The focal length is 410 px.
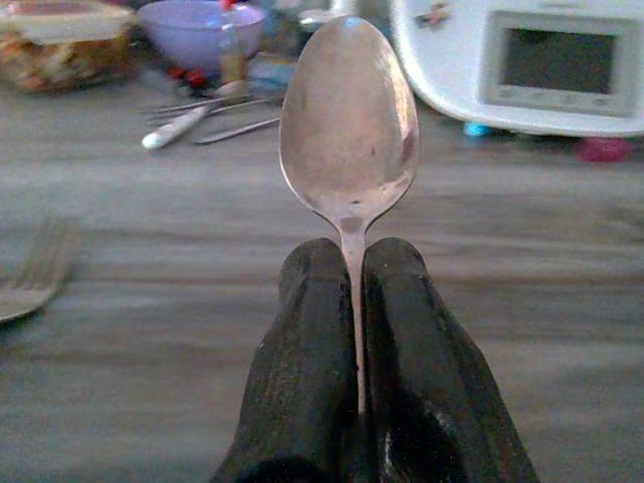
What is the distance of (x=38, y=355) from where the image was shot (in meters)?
0.149

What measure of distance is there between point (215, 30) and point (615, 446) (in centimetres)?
43.9

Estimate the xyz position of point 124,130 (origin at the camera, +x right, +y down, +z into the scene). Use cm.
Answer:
(-15.8, -8.7, 32.2)

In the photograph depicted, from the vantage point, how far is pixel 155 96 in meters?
0.384

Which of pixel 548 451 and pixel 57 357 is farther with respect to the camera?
pixel 57 357

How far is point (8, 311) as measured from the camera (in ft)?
0.532

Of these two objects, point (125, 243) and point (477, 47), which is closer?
point (125, 243)

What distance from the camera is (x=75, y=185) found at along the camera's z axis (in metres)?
0.250

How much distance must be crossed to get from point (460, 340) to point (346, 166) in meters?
0.069

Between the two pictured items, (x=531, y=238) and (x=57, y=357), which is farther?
(x=531, y=238)

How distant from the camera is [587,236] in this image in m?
0.214

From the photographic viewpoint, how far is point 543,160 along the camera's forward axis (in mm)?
287

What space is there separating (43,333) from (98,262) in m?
0.042

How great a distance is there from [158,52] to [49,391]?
0.407 m

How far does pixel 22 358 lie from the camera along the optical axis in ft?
0.487

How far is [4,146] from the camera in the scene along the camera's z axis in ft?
0.978

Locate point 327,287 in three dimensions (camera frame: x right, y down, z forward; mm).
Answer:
(1, 9, 74)

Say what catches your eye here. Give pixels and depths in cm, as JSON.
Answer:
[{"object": "metal spoon", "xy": [350, 122], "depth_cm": 12.1}]
